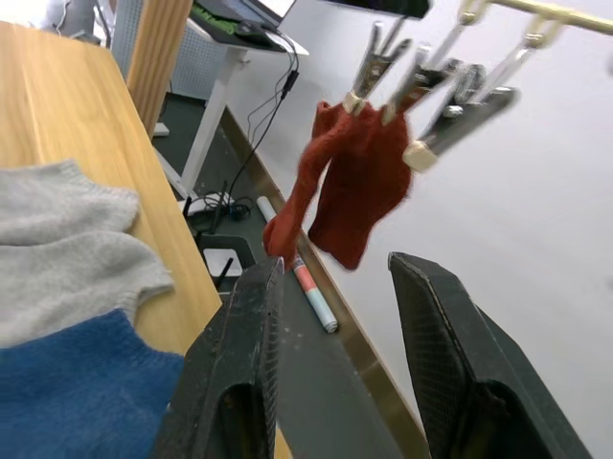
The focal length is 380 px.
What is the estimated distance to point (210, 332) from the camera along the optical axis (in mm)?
71

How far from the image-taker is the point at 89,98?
16.64 inches

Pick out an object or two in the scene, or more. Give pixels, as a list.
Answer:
- red socks [357,180]

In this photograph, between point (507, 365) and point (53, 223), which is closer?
point (507, 365)

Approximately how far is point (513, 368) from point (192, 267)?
0.297 metres

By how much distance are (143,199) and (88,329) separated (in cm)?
15.7

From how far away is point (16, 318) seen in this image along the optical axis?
214mm

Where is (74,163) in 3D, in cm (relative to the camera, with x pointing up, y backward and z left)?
(5.4, -32.7, 20.5)

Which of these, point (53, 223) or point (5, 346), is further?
point (53, 223)

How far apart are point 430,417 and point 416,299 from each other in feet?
0.077

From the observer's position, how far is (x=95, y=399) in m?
0.197

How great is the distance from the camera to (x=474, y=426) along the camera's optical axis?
0.208 ft

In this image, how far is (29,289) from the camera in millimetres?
233

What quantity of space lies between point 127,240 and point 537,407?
1.002 feet

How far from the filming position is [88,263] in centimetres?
27.0

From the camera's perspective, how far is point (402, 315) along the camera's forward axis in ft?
0.308

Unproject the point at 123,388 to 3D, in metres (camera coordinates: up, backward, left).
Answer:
(-0.092, -0.208, 0.104)

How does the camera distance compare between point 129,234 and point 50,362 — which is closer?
point 50,362
